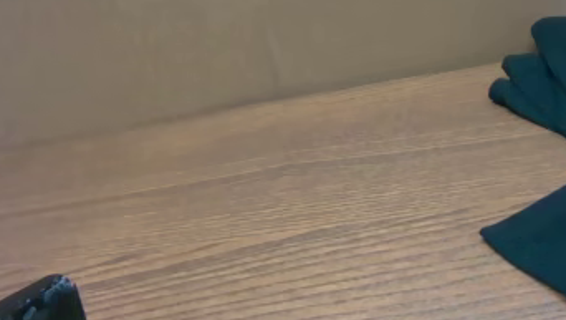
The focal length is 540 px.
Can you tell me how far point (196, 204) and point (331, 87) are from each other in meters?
0.238

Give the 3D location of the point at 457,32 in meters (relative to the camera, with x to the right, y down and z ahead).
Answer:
(0.201, -0.146, 0.592)

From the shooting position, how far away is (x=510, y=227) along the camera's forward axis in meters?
0.357

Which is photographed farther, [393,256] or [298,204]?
[298,204]

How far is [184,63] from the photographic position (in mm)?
640

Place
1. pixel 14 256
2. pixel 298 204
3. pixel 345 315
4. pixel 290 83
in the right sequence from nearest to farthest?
pixel 345 315 < pixel 298 204 < pixel 14 256 < pixel 290 83

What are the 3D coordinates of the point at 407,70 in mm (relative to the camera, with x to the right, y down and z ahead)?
(149, -107, 624)

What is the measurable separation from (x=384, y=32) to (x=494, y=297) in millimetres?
361

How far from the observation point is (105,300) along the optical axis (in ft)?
1.356

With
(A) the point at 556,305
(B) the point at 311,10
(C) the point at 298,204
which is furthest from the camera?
(B) the point at 311,10

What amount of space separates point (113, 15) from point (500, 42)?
17.49 inches

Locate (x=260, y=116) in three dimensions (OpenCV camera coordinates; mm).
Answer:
(-24, -50, 621)

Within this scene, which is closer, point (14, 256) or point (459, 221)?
point (459, 221)

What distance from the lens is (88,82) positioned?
0.662 metres

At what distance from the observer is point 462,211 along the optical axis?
391 millimetres

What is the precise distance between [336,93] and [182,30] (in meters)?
0.191

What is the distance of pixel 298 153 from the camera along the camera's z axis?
529mm

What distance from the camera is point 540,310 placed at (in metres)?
0.302

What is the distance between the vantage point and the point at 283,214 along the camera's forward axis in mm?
448

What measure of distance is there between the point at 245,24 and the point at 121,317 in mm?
344

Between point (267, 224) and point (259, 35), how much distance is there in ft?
0.853

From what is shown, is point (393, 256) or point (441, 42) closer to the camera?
point (393, 256)

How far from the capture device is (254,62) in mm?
633
